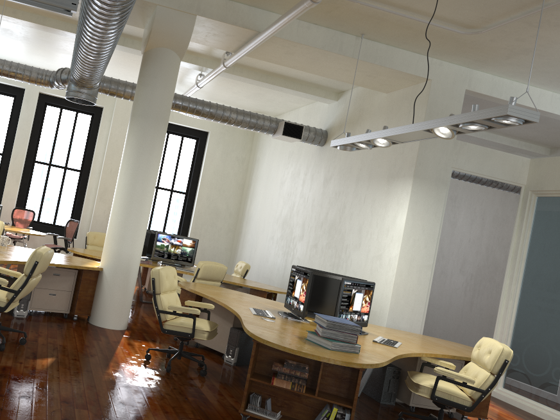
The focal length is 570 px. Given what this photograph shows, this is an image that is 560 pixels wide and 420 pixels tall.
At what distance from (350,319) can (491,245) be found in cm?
819

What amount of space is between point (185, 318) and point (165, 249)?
4.02 metres

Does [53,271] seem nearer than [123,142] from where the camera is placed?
Yes

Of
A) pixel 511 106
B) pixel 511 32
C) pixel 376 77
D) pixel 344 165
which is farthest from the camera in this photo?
pixel 344 165

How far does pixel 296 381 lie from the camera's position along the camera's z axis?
15.3 ft

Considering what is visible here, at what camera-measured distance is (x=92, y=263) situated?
7.35 m

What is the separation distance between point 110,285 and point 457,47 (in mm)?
5415

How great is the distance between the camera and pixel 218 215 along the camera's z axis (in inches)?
569

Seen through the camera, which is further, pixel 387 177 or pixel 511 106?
pixel 387 177

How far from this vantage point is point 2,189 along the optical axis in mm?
12548

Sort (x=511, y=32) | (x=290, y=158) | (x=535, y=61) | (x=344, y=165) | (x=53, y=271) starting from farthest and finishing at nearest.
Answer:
(x=290, y=158), (x=344, y=165), (x=535, y=61), (x=511, y=32), (x=53, y=271)

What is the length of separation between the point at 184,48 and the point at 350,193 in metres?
3.89

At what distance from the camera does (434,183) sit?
8.48m

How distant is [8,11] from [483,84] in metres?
7.32

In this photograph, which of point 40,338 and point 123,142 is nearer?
point 40,338

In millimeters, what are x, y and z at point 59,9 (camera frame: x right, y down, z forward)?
(-2805, -2606, 6931)

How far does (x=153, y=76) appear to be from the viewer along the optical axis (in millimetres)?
7205

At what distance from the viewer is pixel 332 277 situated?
6.85m

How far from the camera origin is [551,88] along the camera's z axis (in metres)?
9.08

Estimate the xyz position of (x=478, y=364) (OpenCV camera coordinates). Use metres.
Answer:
(1.83, 1.46, 5.91)

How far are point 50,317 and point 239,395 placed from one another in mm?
2888

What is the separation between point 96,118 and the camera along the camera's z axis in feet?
43.9

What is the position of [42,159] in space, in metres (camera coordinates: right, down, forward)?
(-8.30, -1.79, 18.87)
